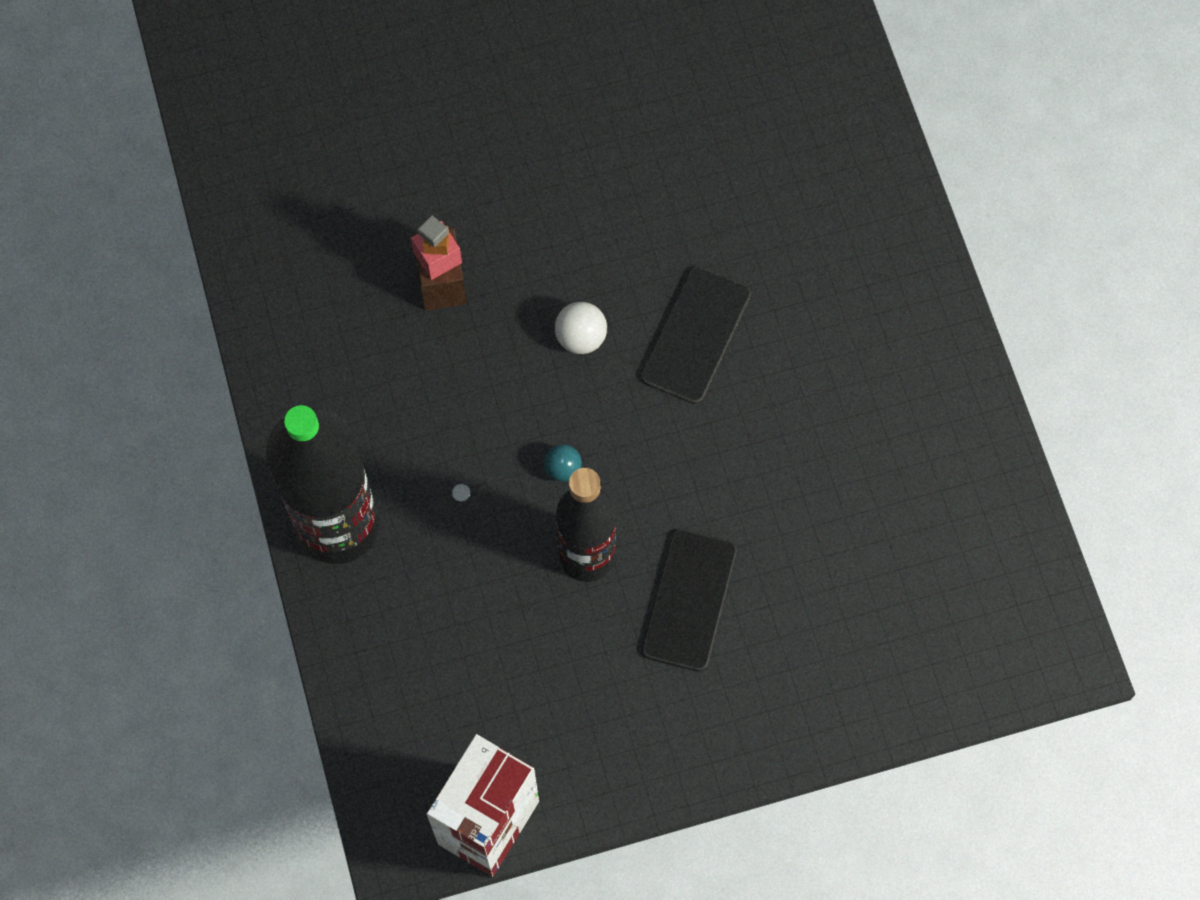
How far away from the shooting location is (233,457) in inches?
123.64

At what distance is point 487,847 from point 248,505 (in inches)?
40.65

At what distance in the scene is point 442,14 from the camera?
8.806ft

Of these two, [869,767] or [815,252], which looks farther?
[815,252]

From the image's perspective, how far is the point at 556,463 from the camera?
245.0 centimetres

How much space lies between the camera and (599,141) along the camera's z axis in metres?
2.625

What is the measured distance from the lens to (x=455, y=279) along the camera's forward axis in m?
2.493

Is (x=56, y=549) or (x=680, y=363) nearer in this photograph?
(x=680, y=363)

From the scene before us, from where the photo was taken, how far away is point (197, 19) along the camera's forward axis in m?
2.684

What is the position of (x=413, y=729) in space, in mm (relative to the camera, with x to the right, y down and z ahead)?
(-193, 289, 2390)

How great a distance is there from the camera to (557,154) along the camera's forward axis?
8.596 ft

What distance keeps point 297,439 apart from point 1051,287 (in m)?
1.401

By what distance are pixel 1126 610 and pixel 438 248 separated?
3.753ft

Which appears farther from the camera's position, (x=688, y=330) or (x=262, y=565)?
(x=262, y=565)

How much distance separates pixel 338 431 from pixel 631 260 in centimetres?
48.8

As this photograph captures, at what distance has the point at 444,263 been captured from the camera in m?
2.475

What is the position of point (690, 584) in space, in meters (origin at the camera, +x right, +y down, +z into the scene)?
(0.095, 0.142, 2.434)
